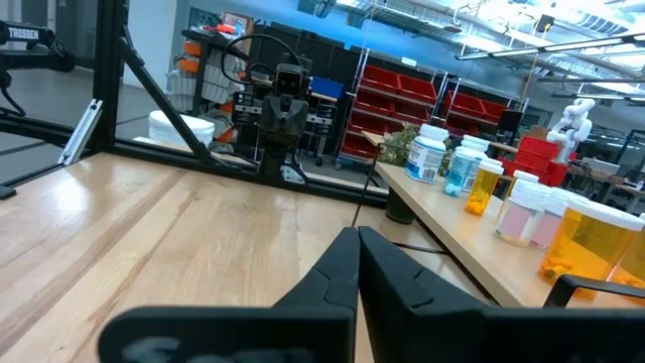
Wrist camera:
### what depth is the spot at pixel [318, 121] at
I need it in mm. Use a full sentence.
The camera is separated from the spot at pixel [318, 121] by 603 mm.

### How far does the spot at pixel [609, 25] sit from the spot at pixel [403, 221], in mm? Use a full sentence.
Going straight from the spot at pixel [403, 221] to the spot at pixel [609, 25] covers 5210 mm.

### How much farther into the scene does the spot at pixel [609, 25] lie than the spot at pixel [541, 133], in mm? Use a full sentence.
Taking the spot at pixel [541, 133] as the reference, the spot at pixel [609, 25] is farther away by 933 mm.

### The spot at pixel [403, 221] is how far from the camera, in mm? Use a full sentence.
From where the picture was taken, the spot at pixel [403, 221] is about 734 mm away.

